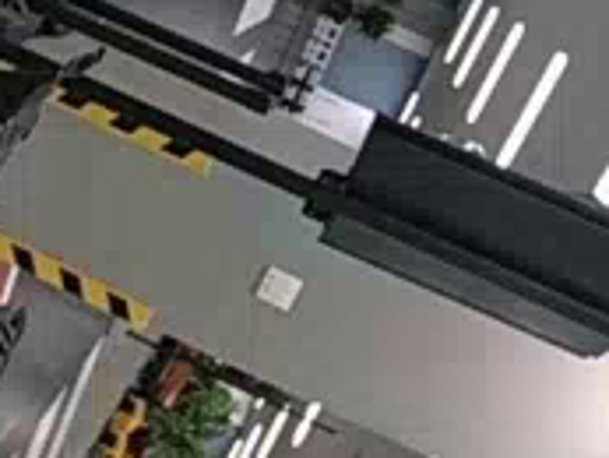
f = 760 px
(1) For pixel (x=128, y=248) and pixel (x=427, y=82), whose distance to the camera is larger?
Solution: pixel (x=427, y=82)
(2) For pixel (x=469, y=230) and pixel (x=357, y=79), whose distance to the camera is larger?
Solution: pixel (x=357, y=79)
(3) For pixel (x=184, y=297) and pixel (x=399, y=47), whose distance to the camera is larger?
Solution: pixel (x=399, y=47)
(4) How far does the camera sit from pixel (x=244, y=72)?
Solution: approximately 8.4ft
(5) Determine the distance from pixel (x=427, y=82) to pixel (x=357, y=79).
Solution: approximately 3.4ft
